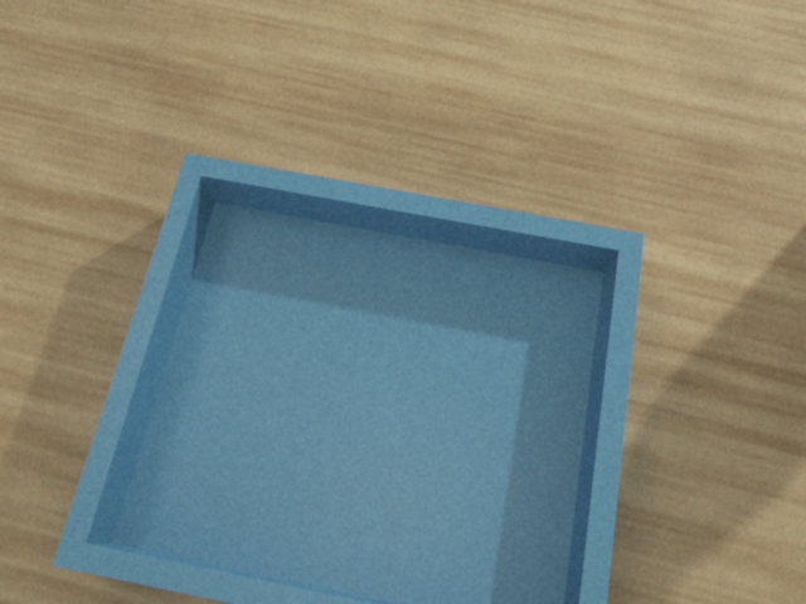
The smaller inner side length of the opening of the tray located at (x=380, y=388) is 136 mm.
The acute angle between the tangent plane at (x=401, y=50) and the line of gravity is 90°.
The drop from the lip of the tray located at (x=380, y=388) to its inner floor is 23 mm.
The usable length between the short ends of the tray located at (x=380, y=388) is 159 mm.
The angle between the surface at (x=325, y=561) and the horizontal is 0°.
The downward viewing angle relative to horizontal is 72°.
